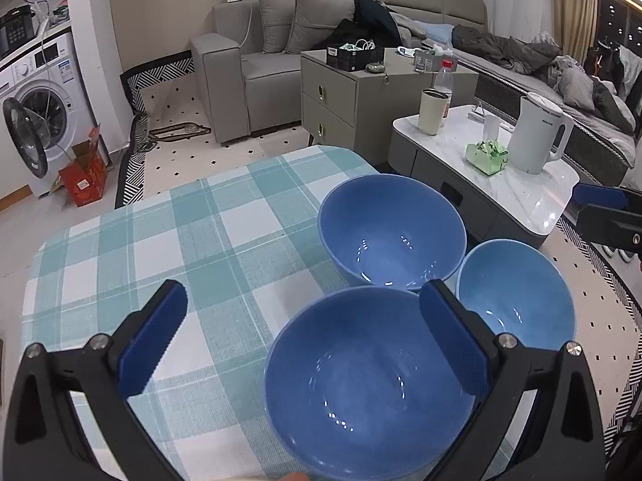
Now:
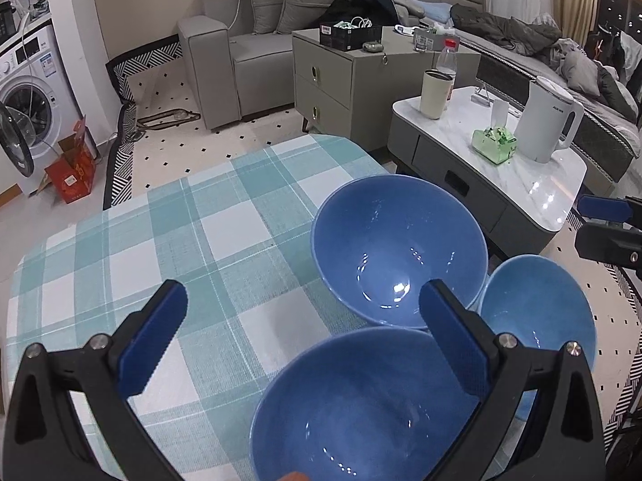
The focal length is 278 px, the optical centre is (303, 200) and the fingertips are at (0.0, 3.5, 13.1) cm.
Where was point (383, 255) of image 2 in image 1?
[381, 245]
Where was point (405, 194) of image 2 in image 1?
[397, 191]
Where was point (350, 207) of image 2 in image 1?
[351, 200]
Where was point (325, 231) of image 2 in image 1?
[329, 217]
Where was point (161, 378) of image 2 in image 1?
[177, 348]
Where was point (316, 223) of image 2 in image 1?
[321, 213]
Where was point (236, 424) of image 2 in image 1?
[247, 386]
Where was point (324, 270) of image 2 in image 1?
[331, 248]
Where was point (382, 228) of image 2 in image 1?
[379, 220]
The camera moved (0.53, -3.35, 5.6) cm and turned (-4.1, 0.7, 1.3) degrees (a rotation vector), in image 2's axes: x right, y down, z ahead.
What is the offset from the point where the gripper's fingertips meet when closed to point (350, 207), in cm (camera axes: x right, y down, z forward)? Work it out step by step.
Match in image 1: (351, 200)
Lens distortion: small
Without the rotation = (351, 200) rotated by (4.1, -0.7, -1.3) degrees = (347, 179)
Parallax in y = 179 - 207 = -28 px
Pixels from centre = 179 - 200 = -21 px
Depth = (focal length · move down - pixels from centre · move ahead) / parallax = (278 · (-3.35) - (-21) · 5.6) / (-28) = (-931.3 - (-117.6)) / (-28) = -813.7 / (-28) = 29.1 cm
Right of the camera = (x - centre x) · depth / focal length = (350 - 303) · 29.1 / 278 = 4.9 cm
Down from the camera = (y - centre y) · depth / focal length = (207 - 200) · 29.1 / 278 = 0.7 cm
From the fingertips = (right, down, depth) - fingertips = (4.9, 0.7, 29.1) - (0.0, 3.5, 13.1) = (4.9, -2.8, 16.0) cm
Between the fingers? no
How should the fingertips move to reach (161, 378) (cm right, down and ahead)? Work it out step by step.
Match in image 1: (177, 348)
Lens distortion: too large to triangulate
Depth by eye ≈ 21.6 cm
Right of the camera ≈ -14.8 cm
Down from the camera ≈ 18.4 cm
From the fingertips = (right, down, depth) - fingertips = (-14.8, 18.4, 21.6) - (0.0, 3.5, 13.1) = (-14.8, 14.9, 8.5) cm
Between the fingers? no
